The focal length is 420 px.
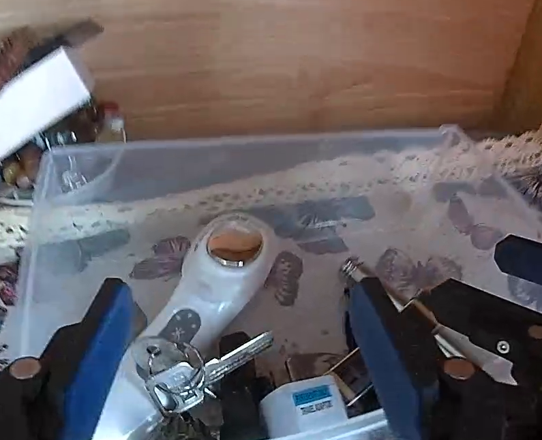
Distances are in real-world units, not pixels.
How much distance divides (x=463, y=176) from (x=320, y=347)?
0.715 ft

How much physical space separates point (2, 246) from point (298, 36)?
26.2 cm

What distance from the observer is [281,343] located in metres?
0.216

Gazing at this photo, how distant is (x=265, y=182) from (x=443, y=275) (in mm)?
138

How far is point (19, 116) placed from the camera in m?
0.201

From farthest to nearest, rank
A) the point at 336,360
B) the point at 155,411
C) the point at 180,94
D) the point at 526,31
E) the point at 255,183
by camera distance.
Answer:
the point at 526,31
the point at 180,94
the point at 255,183
the point at 336,360
the point at 155,411

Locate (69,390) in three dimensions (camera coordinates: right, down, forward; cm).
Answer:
(-4.0, 3.6, 7.3)

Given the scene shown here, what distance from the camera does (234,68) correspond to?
31.1 centimetres

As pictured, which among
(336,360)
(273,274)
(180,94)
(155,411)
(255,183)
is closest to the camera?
(155,411)

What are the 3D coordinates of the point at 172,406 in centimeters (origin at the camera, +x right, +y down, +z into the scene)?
(-4.1, 8.1, 16.4)

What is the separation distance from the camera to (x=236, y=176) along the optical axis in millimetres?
268

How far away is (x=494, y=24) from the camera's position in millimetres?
352

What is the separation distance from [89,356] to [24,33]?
0.213 metres

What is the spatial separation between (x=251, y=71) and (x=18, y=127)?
185mm

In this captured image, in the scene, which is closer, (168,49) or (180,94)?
(168,49)

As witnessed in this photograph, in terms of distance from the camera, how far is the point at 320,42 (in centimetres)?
31.8

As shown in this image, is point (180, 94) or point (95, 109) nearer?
point (95, 109)

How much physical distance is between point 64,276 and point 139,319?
0.177 ft

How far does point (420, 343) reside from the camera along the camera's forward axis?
87 millimetres

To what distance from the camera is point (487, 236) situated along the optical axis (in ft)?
0.976

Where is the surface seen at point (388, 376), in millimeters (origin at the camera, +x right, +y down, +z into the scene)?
(26, 34, 84)

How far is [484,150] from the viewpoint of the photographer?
0.356 meters

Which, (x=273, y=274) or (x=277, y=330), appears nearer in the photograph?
(x=277, y=330)
